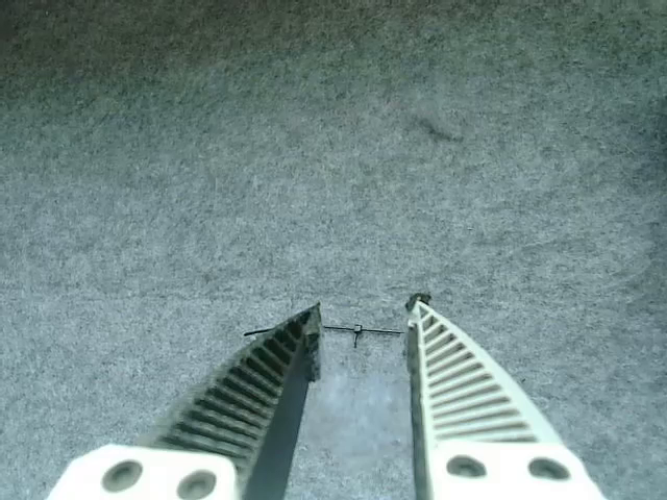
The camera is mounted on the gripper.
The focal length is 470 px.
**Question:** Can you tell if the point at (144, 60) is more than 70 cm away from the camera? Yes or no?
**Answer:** No.

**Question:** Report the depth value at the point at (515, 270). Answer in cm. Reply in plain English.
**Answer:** 27.2 cm or so.

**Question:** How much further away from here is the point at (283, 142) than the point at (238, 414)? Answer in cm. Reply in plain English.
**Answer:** Estimated 23.8 cm.

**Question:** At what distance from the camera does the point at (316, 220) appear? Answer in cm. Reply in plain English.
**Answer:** 31.4 cm, roughly.

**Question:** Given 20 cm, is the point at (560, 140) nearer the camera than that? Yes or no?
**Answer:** No.

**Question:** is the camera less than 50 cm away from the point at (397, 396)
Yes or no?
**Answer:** Yes.

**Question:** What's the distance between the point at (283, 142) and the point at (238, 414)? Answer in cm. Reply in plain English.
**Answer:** I get 26.2 cm.

